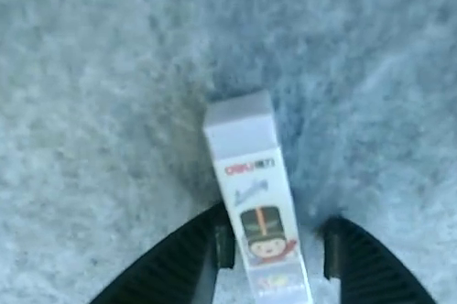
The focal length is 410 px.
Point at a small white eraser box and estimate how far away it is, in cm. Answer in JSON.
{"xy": [256, 202], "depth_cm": 10.2}
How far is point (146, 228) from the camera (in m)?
0.125
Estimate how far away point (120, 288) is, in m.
0.089
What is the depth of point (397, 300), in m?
0.088
